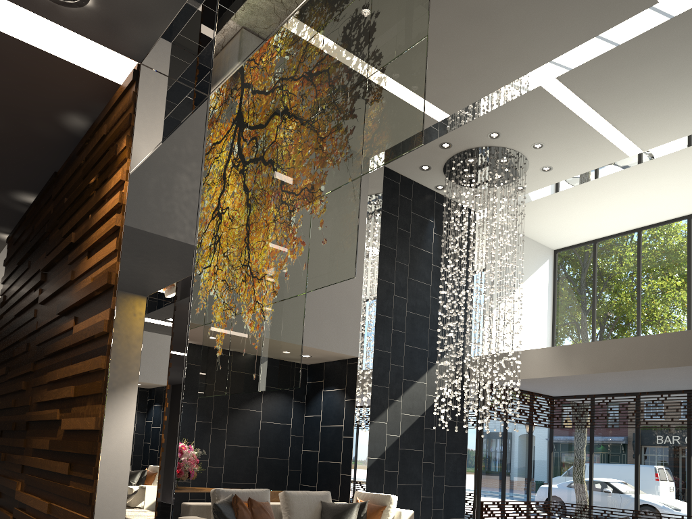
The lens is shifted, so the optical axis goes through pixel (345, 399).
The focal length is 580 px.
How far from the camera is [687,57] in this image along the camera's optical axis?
6.50 m

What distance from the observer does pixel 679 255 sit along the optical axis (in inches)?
409

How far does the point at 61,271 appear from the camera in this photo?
2993 millimetres

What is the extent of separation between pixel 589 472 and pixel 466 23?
811cm

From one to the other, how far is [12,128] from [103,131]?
0.68 metres

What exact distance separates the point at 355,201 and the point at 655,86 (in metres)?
5.94

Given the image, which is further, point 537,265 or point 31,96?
point 537,265

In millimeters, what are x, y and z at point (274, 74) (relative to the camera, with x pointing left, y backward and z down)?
(497, -4061, -2264)

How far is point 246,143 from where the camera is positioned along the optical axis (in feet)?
14.0

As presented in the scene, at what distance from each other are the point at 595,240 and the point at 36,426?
11.4 m

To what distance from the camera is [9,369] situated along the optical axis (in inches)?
151

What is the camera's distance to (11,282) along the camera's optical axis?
413cm

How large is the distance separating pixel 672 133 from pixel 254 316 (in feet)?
23.5

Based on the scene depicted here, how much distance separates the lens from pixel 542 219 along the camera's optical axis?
10913mm

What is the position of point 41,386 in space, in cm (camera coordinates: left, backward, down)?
(159, -304, -7)

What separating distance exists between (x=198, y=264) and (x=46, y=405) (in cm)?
214

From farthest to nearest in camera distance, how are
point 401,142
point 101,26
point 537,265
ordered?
point 537,265 → point 401,142 → point 101,26

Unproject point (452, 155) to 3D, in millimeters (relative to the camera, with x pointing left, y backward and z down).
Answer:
(-1616, -8849, -3701)

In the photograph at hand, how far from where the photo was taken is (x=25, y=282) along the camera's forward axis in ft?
12.1

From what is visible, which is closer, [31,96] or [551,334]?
[31,96]

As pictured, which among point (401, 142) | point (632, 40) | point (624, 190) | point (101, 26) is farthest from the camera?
point (624, 190)

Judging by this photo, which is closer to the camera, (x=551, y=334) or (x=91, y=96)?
(x=91, y=96)

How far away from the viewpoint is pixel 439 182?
9717 millimetres
